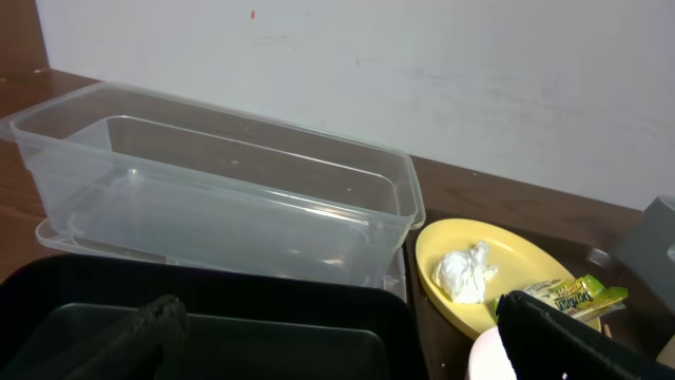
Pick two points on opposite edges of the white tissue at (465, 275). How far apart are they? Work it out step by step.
Actual span ≈ 5.1 cm
Opposite edges: (456, 251), (475, 302)
Span in pixels = √((475 − 456)² + (302 − 251)²) = 54 px
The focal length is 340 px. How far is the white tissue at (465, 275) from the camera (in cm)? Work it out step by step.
Distance from the camera = focal length × actual span ÷ span in pixels = 340 × 5.1 ÷ 54 = 32.1 cm
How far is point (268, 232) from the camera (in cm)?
27.6
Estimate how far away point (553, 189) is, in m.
0.615
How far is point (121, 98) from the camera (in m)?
0.346
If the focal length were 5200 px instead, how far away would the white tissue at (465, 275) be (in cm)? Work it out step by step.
Distance from the camera = focal length × actual span ÷ span in pixels = 5200 × 5.1 ÷ 54 = 491.1 cm
